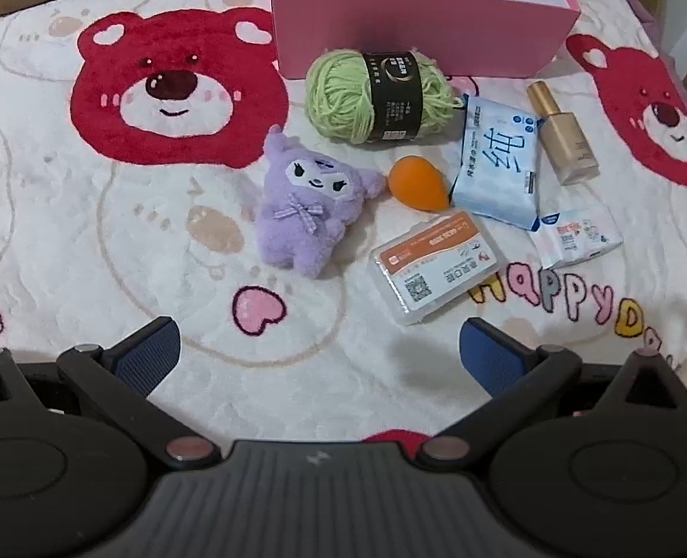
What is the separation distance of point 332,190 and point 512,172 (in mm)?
162

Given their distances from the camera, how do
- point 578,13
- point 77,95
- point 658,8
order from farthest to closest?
point 658,8 → point 77,95 → point 578,13

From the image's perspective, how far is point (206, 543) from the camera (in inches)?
1.78

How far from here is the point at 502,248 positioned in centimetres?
35.2

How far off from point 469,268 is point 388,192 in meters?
0.097

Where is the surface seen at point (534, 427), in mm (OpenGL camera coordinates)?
(33, -26, -67)

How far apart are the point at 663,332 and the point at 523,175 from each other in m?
0.208

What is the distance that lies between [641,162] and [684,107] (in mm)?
158

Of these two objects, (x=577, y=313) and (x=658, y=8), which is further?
(x=658, y=8)

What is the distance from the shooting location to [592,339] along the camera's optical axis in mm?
330

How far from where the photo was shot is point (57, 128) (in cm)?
34.7

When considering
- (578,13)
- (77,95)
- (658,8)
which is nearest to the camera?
(578,13)

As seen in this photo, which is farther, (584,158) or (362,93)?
(584,158)

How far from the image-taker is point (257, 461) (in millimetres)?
61

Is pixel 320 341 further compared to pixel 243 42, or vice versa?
pixel 243 42

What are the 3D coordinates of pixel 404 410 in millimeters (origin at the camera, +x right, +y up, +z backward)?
(45, -95, -306)

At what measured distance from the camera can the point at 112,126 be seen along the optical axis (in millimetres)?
352

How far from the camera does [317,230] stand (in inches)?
12.06

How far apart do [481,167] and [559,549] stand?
13.80 inches

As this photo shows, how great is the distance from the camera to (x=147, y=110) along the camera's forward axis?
1.188 ft

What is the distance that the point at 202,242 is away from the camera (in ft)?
1.079

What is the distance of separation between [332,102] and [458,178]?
12.2cm

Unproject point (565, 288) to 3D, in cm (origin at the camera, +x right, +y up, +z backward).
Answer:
(19.1, -1.3, -34.3)
